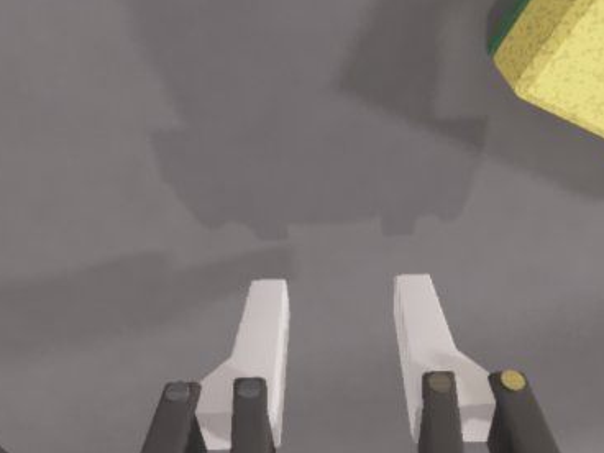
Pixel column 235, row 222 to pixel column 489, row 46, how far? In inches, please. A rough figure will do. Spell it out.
three inches
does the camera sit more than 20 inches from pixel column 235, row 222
no
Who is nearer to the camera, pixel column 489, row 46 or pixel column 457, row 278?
pixel column 489, row 46
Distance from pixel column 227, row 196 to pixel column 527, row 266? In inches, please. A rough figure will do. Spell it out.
four inches
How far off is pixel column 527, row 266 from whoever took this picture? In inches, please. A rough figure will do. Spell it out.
seven inches
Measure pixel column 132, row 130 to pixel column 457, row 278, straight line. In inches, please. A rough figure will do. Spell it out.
four inches
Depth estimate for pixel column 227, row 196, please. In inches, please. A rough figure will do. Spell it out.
six inches
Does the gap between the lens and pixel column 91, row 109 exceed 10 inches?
no
